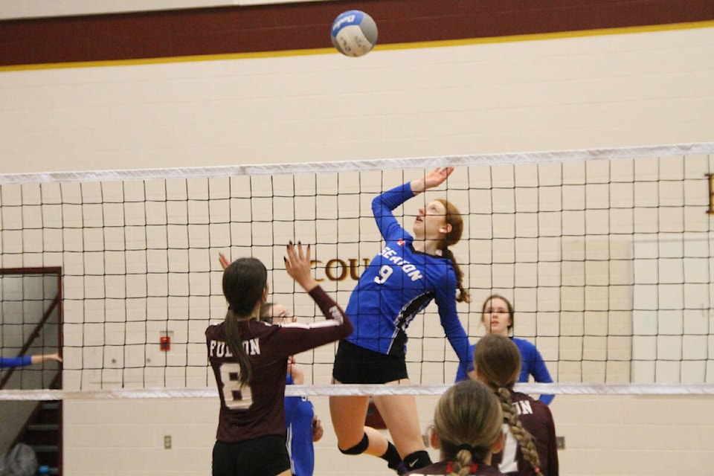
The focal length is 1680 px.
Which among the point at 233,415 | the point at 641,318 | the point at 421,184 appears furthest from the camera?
the point at 641,318

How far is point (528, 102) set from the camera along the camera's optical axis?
15.5 meters

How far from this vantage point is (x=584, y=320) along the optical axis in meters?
15.0

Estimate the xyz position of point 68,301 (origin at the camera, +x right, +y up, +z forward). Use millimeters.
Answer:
(-2875, -634, 16766)

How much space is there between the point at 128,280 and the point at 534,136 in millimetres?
4208

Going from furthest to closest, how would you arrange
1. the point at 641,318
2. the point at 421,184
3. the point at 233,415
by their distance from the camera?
1. the point at 641,318
2. the point at 421,184
3. the point at 233,415

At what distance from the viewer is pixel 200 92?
16.4 m

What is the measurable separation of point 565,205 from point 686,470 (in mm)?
2583

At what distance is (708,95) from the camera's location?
15125mm

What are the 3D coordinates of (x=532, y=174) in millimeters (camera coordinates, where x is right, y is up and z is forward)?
(1598, 578, 15266)

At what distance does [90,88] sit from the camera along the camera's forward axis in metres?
16.7

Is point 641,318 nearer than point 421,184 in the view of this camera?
No

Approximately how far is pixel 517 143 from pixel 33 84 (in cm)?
498

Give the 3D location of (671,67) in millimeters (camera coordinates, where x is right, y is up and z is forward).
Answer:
(2851, 1549, 15250)

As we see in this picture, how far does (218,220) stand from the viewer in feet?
52.7

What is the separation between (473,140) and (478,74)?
633 millimetres

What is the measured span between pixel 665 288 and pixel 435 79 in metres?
2.92

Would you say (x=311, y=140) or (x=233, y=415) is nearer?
(x=233, y=415)

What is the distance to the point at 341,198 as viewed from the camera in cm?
1587

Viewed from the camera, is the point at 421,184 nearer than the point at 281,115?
Yes

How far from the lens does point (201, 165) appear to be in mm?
16125

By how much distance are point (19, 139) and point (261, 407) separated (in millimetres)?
9906

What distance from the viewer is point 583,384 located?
31.6 feet
